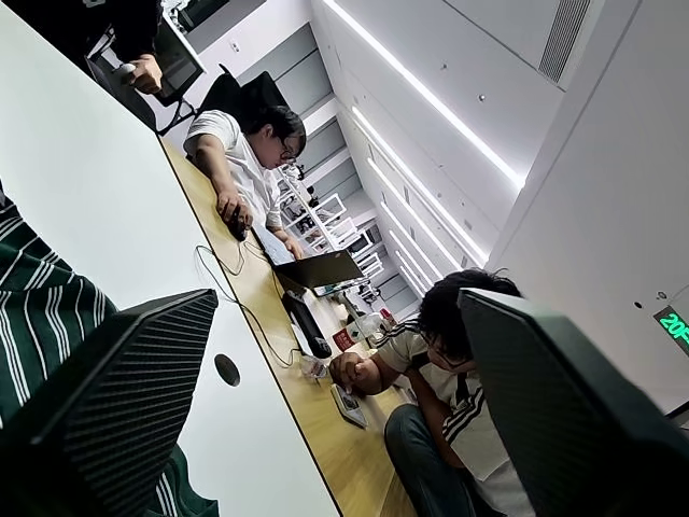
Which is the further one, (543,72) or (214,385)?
(543,72)

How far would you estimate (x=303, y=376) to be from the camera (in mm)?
670

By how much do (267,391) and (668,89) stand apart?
2.39m

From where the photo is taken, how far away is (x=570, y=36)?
6.663 ft

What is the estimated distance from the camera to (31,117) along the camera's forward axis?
392mm

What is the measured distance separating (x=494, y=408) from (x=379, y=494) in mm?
695

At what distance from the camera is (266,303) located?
0.74 m

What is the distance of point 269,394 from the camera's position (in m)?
0.50

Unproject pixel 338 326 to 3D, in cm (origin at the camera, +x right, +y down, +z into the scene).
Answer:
(-1.4, 19.7, 132.8)

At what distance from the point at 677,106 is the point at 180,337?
2.50 meters

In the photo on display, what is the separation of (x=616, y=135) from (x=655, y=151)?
0.774 ft

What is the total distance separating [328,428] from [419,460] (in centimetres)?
36.6

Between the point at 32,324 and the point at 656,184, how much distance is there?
110.63 inches

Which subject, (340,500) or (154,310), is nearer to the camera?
(154,310)

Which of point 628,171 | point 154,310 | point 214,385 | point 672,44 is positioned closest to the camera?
point 154,310

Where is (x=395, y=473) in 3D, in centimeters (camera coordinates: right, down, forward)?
(13.5, 48.9, 82.3)

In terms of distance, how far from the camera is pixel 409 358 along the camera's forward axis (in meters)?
1.03

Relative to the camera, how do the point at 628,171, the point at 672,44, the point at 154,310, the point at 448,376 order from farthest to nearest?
the point at 628,171 → the point at 672,44 → the point at 448,376 → the point at 154,310

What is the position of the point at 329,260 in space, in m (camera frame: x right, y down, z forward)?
(-0.038, -0.058, 1.028)

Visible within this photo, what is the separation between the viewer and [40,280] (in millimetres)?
254

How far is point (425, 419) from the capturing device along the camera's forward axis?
3.045ft

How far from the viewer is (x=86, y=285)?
0.936ft

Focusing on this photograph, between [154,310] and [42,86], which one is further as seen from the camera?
[42,86]
